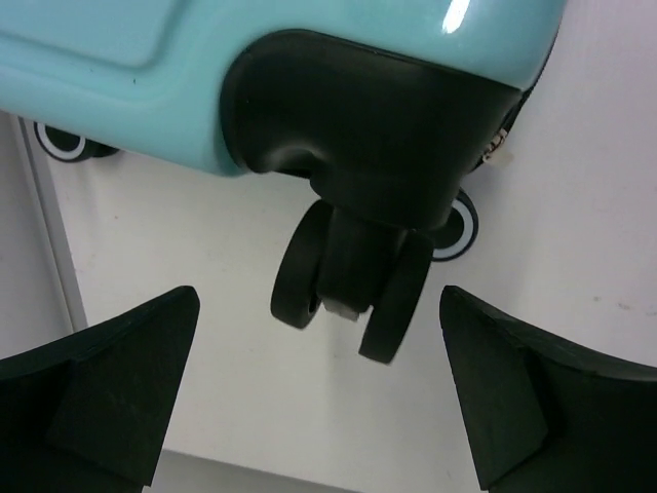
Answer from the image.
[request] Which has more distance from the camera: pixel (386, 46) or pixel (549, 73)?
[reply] pixel (549, 73)
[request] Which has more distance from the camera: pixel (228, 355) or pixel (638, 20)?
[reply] pixel (228, 355)
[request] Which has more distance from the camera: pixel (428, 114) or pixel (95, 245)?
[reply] pixel (95, 245)
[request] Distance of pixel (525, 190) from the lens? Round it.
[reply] 12 inches
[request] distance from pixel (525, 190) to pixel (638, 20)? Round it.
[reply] 5 inches
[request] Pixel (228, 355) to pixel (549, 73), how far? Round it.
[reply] 15 inches
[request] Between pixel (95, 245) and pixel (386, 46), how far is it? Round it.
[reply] 17 inches
